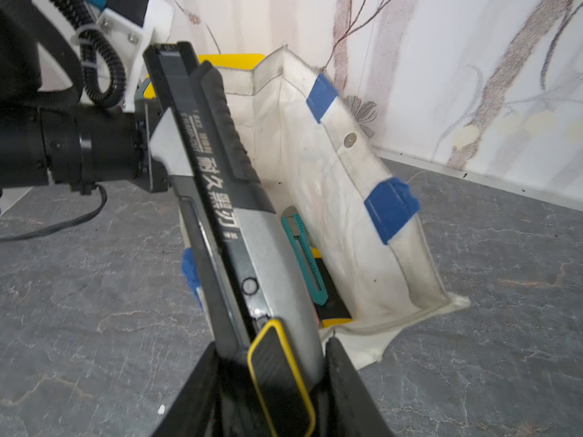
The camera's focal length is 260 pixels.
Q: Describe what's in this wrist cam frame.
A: A gripper holds a black and grey utility knife in front of an open off-white fabric bag with more cutters inside, on a grey marbled surface.
Q: I want to know how far the teal cutter @ (305,249) is from the camera. I need it in centimetres. Digits only.
A: 40
Q: How far away from the viewer does the pouch @ (348,224) sit in centimetres? Digits only.
A: 25
Q: Estimate the camera's range to pixel (514,257). I need it in centimetres. Digits only.
A: 44
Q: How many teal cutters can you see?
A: Just one.
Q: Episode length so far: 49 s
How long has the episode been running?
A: It's been running for 49 s.
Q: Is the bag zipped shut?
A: No, it's wide open.
